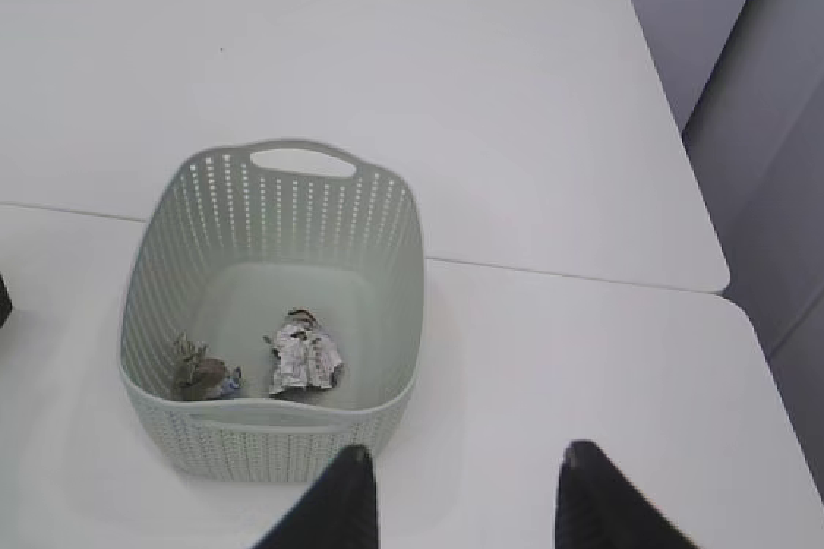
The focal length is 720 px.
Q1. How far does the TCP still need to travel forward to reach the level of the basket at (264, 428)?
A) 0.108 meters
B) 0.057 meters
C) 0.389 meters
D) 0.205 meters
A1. D

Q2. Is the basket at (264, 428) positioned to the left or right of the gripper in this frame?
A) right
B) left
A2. B

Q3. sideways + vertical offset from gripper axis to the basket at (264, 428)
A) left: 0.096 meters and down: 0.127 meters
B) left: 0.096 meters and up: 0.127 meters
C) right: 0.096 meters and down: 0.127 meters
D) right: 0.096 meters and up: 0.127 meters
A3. A

